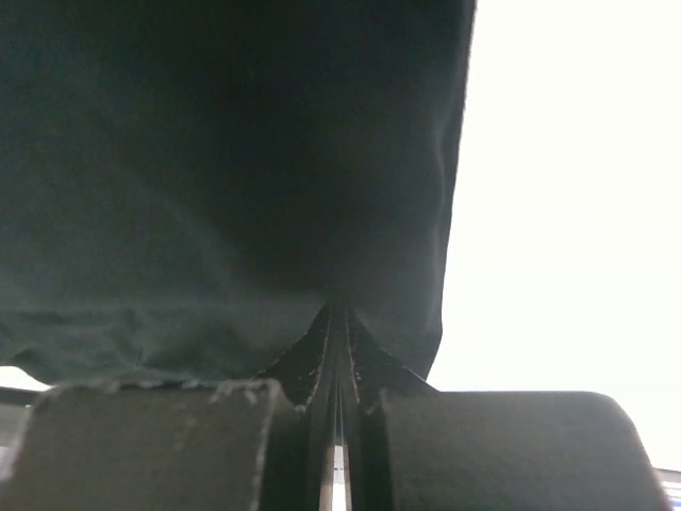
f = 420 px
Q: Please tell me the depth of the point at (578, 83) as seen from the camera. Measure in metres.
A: 0.096
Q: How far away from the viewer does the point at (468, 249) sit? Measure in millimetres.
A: 141
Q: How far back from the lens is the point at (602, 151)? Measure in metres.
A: 0.109
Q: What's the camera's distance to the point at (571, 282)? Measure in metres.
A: 0.153
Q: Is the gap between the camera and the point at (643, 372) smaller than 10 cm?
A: No.
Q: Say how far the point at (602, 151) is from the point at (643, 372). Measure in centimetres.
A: 16.1
